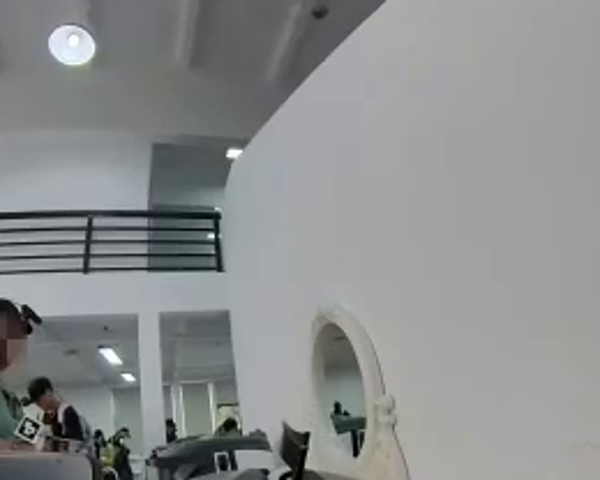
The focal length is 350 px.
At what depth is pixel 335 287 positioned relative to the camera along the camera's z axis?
1444 mm

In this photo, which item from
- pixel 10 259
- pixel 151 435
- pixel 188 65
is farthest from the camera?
pixel 188 65

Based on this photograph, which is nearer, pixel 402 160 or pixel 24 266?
pixel 402 160

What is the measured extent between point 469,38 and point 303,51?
478.3 centimetres

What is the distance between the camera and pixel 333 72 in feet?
5.163

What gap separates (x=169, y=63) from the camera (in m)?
5.022

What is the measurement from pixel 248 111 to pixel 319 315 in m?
4.400

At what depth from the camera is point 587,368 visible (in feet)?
1.657

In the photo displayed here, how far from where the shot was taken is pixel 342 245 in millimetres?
1414

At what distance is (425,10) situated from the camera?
39.30 inches

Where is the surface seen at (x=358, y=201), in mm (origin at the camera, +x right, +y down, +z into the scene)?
(220, -146, 1322)

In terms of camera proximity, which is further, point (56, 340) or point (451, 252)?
point (56, 340)

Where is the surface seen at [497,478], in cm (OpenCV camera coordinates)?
(46.8, 52.9, 62.2)

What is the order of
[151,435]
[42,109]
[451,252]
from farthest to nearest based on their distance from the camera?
[42,109]
[151,435]
[451,252]

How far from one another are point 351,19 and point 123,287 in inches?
181.01

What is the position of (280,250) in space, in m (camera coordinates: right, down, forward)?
(-0.119, 0.060, 2.116)

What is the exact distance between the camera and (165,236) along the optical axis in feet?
13.029

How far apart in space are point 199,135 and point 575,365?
4.903 m

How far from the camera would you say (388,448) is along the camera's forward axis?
956mm

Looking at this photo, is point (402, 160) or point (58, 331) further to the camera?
point (58, 331)

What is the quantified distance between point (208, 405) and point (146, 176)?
13.951 feet

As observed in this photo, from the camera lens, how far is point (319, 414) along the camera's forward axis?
1.404 m

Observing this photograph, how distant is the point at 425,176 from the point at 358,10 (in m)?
4.708
